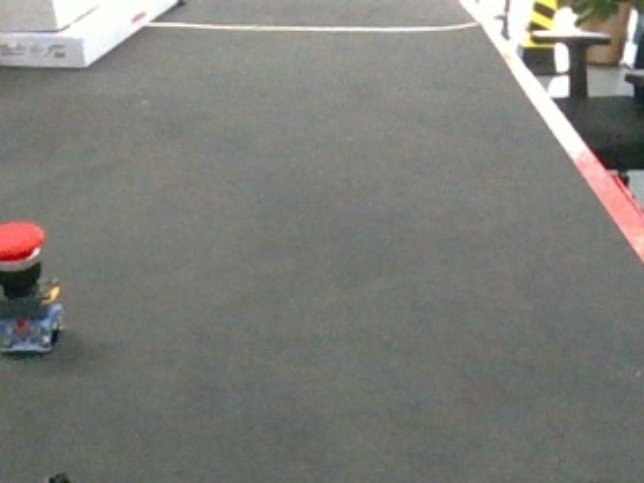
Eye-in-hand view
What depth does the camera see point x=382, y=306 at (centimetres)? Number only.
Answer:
58.2
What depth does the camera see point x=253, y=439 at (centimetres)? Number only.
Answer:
44.0
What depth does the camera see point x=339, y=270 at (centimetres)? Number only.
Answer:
63.4
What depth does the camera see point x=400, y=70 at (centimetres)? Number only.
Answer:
117.6
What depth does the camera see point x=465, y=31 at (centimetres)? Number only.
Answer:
142.0
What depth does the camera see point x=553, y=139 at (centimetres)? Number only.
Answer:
93.3
